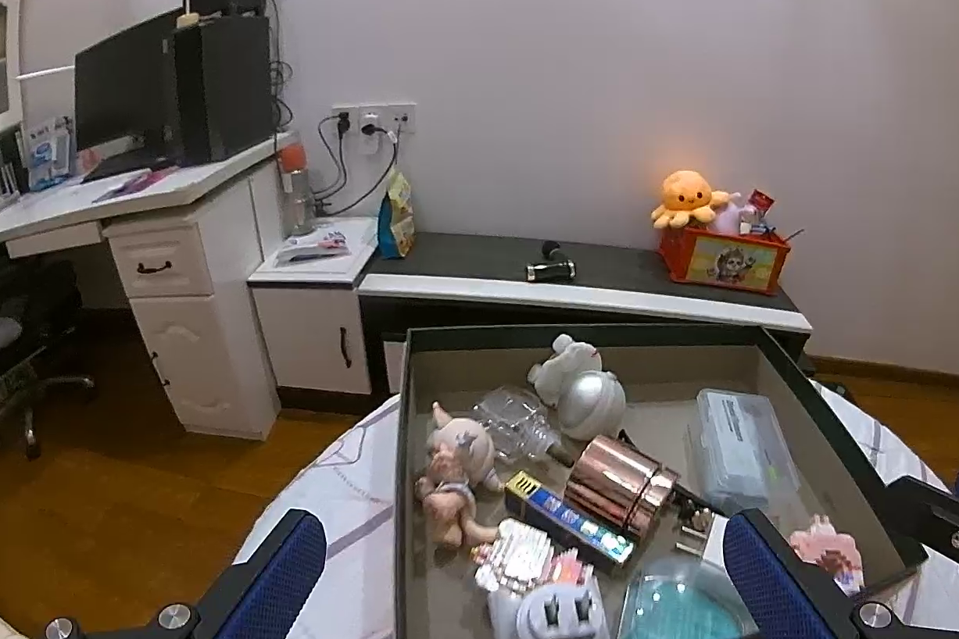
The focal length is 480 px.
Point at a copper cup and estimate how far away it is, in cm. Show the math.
Position in the image: (620, 486)
Edge pixels: (576, 463), (661, 508)
Size in pixels = √((661 − 576)² + (508 − 463)²) = 96 px
Actual size ≈ 5.1 cm
Distance from the camera = focal length × actual size ÷ size in pixels = 480 × 5.1 ÷ 96 = 25.5 cm
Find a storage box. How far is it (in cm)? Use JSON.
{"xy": [698, 256], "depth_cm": 118.6}
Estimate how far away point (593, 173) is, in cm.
126.5
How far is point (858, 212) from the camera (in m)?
1.261
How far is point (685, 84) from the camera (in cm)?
108.9
